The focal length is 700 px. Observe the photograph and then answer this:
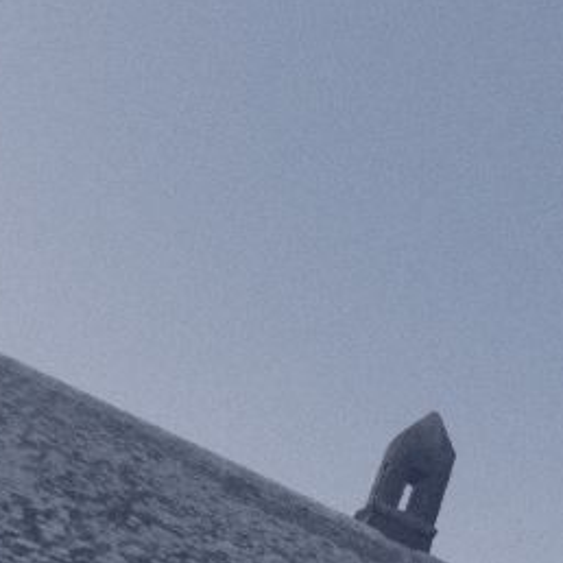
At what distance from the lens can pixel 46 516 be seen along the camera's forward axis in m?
11.7

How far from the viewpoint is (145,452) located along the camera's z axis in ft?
51.2

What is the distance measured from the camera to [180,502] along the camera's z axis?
46.3ft

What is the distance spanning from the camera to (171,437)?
16.6 m

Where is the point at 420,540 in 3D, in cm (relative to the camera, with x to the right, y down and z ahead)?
(351, 668, 1669)

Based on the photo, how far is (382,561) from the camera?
1565 cm

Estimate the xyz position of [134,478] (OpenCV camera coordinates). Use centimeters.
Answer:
(-285, 407, 1424)

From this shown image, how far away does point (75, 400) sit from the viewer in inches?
647

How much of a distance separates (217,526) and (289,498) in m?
2.96

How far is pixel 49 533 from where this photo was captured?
11.3m

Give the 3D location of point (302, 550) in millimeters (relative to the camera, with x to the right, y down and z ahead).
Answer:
(429, 5857, 14389)

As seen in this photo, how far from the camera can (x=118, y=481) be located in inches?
546

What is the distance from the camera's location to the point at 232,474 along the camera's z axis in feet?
53.5
